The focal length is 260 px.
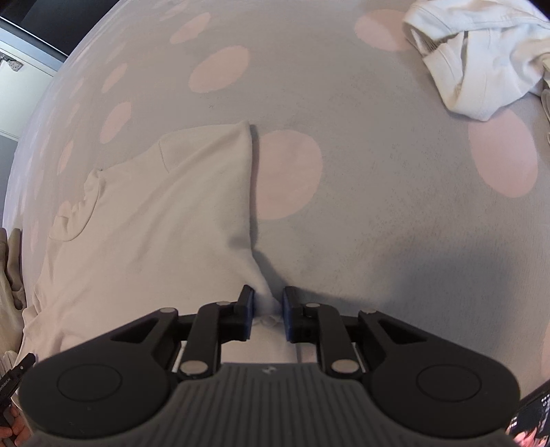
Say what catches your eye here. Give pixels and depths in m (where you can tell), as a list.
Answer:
- crumpled white garment [480, 57]
- bed cover [378, 172]: 0.156 m

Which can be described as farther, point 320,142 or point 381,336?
point 320,142

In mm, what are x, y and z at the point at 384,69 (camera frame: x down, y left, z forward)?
(-132, -92, 165)

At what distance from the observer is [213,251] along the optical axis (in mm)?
188

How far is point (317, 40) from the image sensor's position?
0.637 feet

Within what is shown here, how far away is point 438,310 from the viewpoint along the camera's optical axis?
0.127 metres

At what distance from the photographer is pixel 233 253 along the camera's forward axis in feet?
0.580

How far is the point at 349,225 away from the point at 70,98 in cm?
77.0

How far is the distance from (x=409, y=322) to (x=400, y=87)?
0.169m

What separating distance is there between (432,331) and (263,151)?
0.174 meters

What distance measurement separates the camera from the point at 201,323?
0.277ft

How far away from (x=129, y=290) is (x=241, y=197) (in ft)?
0.482

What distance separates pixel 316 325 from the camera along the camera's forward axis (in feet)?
0.305

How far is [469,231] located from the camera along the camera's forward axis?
127mm

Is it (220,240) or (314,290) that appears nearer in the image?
(314,290)

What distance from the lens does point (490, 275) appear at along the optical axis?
0.381ft

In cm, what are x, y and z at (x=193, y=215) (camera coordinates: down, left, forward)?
(-1.4, 6.3, 20.3)

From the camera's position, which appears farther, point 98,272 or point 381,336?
point 98,272
